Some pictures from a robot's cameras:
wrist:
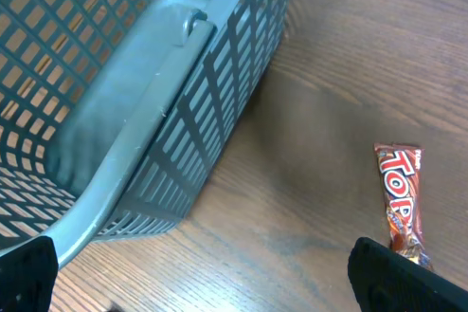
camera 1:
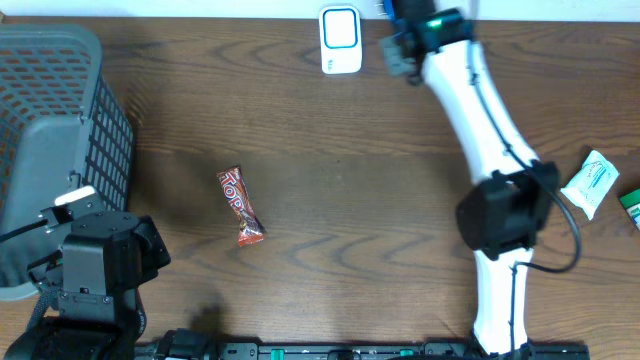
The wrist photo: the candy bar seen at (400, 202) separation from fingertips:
33 cm
